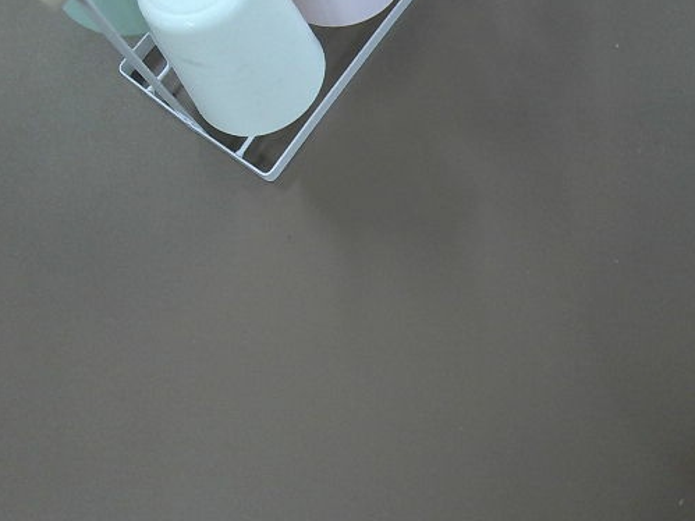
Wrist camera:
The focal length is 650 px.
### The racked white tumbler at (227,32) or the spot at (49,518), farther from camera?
The spot at (49,518) is farther.

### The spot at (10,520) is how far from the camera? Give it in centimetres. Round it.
41 centimetres.

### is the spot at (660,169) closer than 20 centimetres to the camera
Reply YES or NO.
NO.

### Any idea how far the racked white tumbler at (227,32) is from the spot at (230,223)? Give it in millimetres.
Best guess: 166 millimetres.

